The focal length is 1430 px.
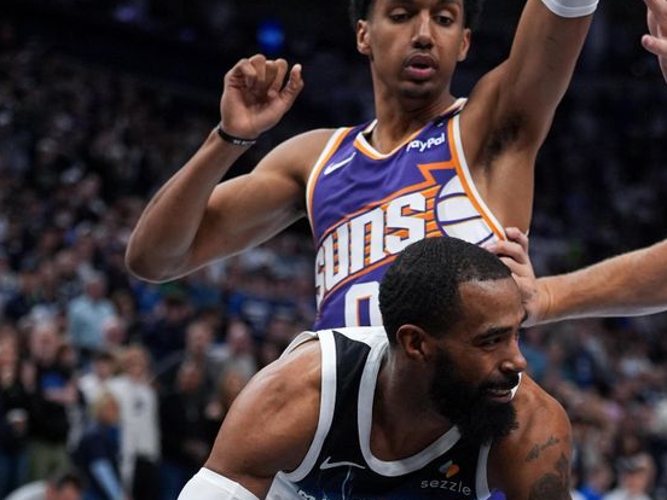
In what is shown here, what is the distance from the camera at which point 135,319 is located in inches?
512

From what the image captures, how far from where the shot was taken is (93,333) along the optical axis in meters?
12.2

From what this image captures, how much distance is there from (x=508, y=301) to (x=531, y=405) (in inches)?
14.6

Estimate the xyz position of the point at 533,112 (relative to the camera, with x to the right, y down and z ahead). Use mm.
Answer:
(574, -394, 4082)

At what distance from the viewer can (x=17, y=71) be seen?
59.3 feet

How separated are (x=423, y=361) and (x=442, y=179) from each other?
0.76m

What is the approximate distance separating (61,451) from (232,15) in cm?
1697

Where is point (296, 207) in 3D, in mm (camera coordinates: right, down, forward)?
(-119, -139, 4636)

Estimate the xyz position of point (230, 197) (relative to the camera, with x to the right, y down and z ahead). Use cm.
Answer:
(-33, -17, 460)

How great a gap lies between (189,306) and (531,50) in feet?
31.8

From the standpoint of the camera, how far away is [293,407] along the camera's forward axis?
3.55 meters

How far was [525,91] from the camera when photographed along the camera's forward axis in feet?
13.3

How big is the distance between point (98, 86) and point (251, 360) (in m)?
9.55

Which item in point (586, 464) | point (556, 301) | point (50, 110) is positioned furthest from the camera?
point (50, 110)

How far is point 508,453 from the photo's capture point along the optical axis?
3625 millimetres

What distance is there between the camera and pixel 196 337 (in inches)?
450

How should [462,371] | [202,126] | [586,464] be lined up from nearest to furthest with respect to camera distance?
[462,371] → [586,464] → [202,126]

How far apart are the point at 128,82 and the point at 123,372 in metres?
11.3

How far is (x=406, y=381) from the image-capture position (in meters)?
3.57

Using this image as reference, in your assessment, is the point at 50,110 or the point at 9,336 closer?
the point at 9,336

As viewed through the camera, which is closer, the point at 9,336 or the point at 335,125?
the point at 9,336

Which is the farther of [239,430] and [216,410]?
[216,410]

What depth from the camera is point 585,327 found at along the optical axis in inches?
726
